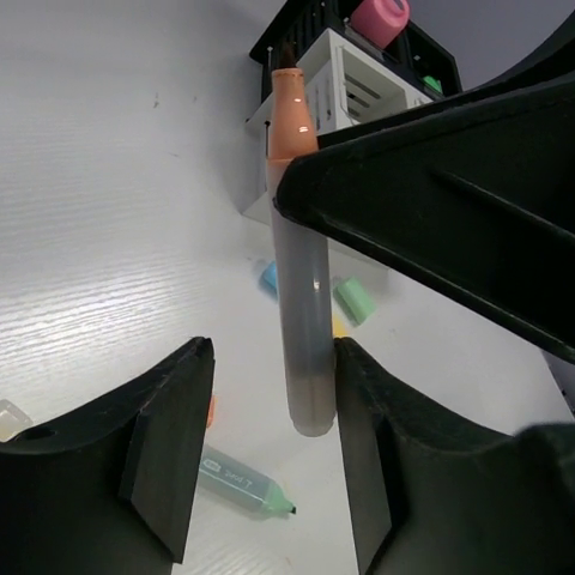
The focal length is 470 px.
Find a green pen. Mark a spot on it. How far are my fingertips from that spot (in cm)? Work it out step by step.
Where the fingertips would meet: at (270, 345), depth ≈ 14.9 cm
Green pen: at (225, 476), depth ≈ 30.4 cm
Forward = object depth - fingertip depth = 30.4 - 14.9 = 15.5 cm
Right of the fingertips ≈ -3.5 cm
Down from the fingertips ≈ 10.2 cm
Straight-line distance = sqrt(forward^2 + right^2 + down^2) = sqrt(15.5^2 + (-3.5)^2 + 10.2^2) = 18.9 cm
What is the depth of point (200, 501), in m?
0.298
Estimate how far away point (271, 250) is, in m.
0.420
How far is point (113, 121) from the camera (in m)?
0.368
